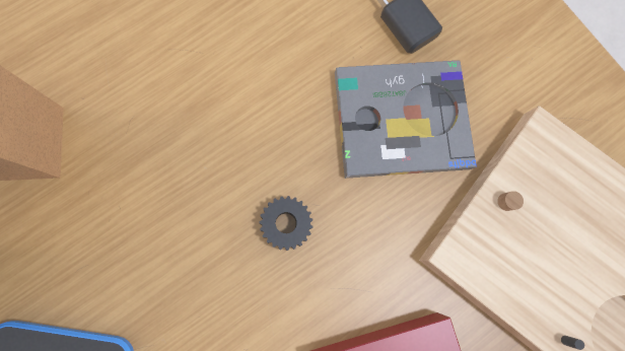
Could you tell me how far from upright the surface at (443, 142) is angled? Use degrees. 90°
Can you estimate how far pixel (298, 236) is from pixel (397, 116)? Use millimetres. 85 mm
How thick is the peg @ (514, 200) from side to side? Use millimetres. 9 mm
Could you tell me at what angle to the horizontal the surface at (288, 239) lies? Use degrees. 0°
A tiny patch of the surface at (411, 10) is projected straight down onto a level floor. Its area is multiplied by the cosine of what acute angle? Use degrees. 0°
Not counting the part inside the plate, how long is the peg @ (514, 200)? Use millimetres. 9 mm
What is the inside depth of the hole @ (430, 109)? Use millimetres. 4 mm
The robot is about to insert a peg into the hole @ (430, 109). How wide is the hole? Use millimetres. 31 mm
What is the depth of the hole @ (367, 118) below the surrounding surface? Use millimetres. 7 mm
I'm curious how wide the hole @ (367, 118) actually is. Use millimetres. 14 mm
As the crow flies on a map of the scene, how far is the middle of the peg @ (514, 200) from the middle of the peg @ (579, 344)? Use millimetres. 71 mm
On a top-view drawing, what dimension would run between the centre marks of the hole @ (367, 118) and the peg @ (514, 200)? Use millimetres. 83 mm
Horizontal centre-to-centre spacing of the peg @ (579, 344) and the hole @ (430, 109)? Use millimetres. 132 mm
